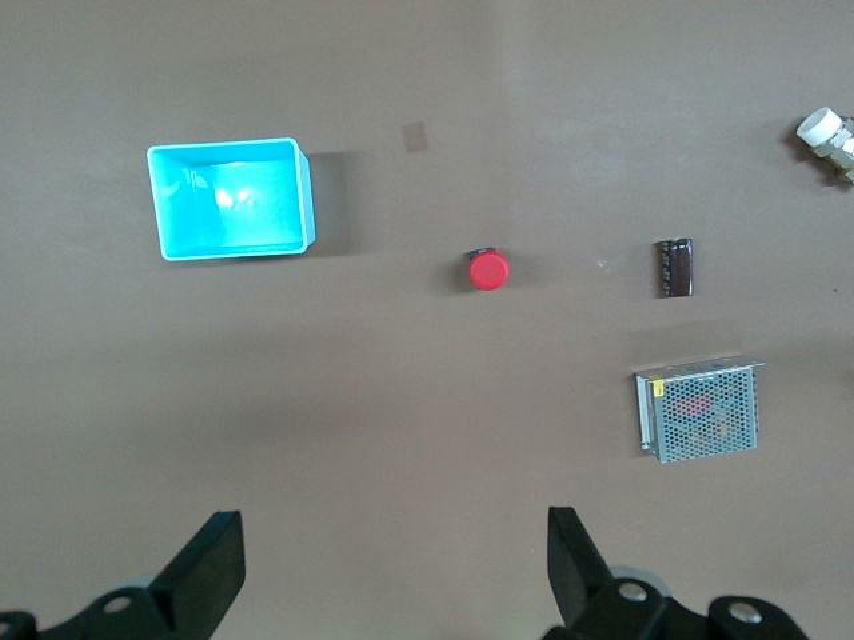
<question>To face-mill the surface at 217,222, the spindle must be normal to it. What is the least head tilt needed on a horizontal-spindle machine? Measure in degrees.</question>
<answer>85</answer>
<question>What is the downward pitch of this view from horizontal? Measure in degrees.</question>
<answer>80</answer>
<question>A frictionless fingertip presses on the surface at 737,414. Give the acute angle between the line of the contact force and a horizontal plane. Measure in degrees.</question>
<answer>88</answer>
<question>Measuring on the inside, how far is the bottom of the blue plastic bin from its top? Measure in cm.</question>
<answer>6.9</answer>
